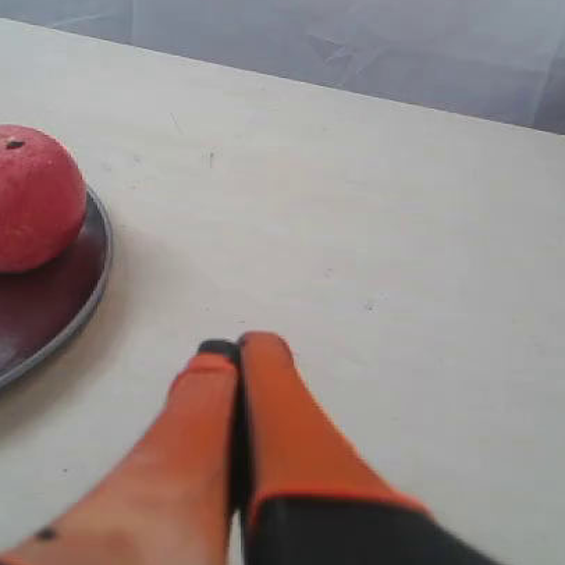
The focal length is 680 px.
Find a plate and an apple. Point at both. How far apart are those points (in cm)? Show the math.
Plate: at (9, 354), depth: about 34.0 cm
Apple: at (9, 199), depth: about 35.1 cm
Offset across the image: about 7.6 cm
Depth offset = 35.1 - 34.0 = 1.1 cm
Straight-line distance = sqrt(offset across the image^2 + depth offset^2) = sqrt(7.6^2 + 1.1^2) = 7.7 cm
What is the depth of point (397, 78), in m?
0.76
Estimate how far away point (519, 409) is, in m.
0.36
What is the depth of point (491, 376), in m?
0.38
